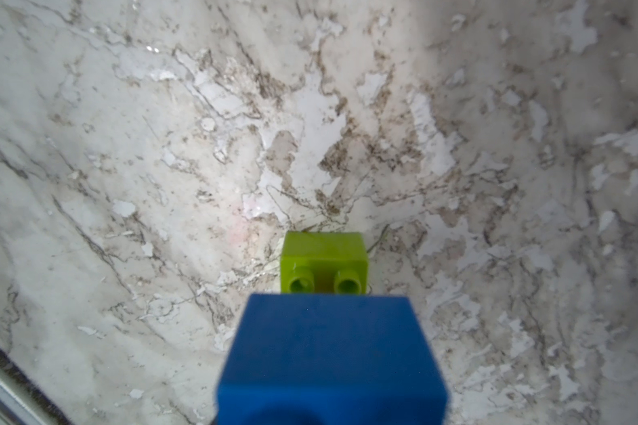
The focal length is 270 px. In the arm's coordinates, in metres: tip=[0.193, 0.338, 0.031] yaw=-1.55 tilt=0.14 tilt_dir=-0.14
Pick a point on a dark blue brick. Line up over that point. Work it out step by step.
Dark blue brick: pixel (331, 367)
Going straight down, the gripper lands at: (316, 295)
Offset right in the image: about 0.003 m
Offset up in the image: about 0.029 m (measured in the arm's xy plane; from this camera angle, the point appears below the landing spot)
Image right, in the arm's axes = (cos(yaw), sin(yaw)) = (cos(-1.55), sin(-1.55)) = (0.021, -1.000)
Image up, in the arm's axes = (-sin(yaw), cos(yaw)) = (1.000, 0.021)
Move = offset right * image right + offset up * image up = 0.003 * (0.021, -1.000) + 0.029 * (1.000, 0.021) = (0.029, -0.002) m
Goal = tip + move = (0.193, 0.338) + (0.029, -0.002) = (0.222, 0.336) m
Distance to move = sqrt(0.029^2 + (-0.002)^2) = 0.029 m
Lined up before moving (within 0.02 m)? 0.029 >= 0.02, so no
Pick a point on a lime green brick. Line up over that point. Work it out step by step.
Lime green brick: pixel (324, 257)
Going straight down, the gripper lands at: (316, 295)
Offset right in the image: about 0.003 m
Offset up in the image: about 0.030 m
Image right, in the arm's axes = (cos(yaw), sin(yaw)) = (cos(-1.55), sin(-1.55)) = (0.021, -1.000)
Image up, in the arm's axes = (-sin(yaw), cos(yaw)) = (1.000, 0.021)
Move = offset right * image right + offset up * image up = 0.003 * (0.021, -1.000) + 0.030 * (1.000, 0.021) = (0.030, -0.002) m
Goal = tip + move = (0.193, 0.338) + (0.030, -0.002) = (0.223, 0.336) m
Distance to move = sqrt(0.030^2 + (-0.002)^2) = 0.030 m
Lined up before moving (within 0.02 m)? 0.030 >= 0.02, so no
